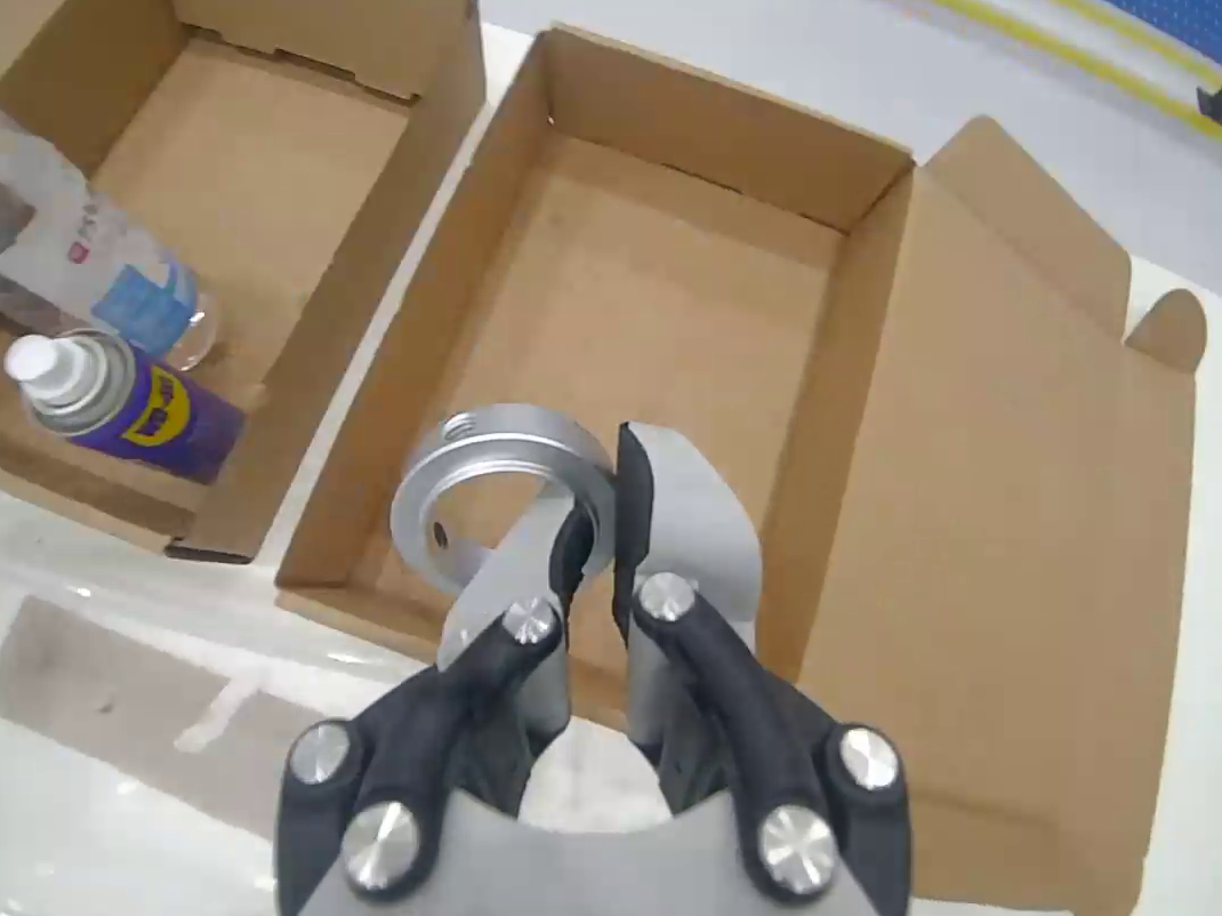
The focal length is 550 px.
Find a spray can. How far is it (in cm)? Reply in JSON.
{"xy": [102, 394], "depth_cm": 18.9}
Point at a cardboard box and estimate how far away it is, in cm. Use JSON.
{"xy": [899, 356], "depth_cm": 25.8}
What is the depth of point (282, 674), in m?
0.26
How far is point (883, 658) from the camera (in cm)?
23.0
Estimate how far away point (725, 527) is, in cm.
9.9
